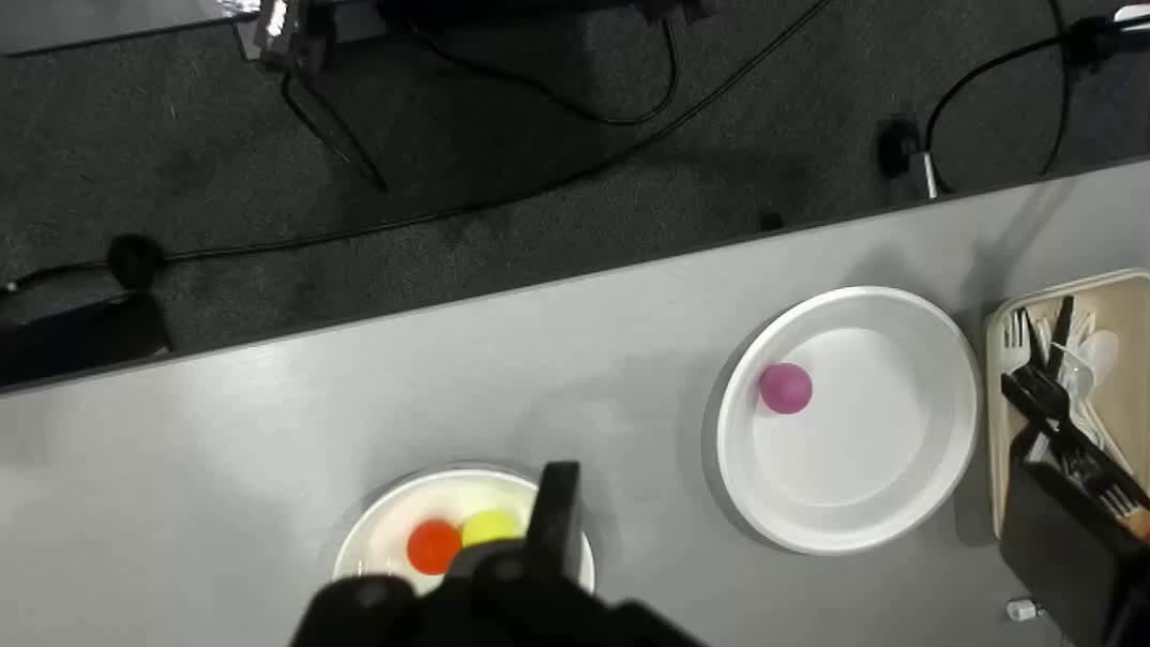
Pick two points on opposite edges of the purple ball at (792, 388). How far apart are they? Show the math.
Real size: about 4.0 cm
Edges: (758, 388), (812, 388)
Size in pixels = 812 - 758 = 54 px
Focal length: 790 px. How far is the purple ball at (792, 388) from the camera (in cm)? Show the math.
Depth = focal length * real size / size in pixels = 790 * 4.0 / 54 = 58.5 cm
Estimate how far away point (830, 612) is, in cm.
70.7
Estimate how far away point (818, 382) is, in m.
0.631
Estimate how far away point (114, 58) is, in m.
1.095
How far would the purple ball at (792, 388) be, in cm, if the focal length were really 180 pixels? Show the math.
Depth = focal length * real size / size in pixels = 180 * 4.0 / 54 = 13.3 cm
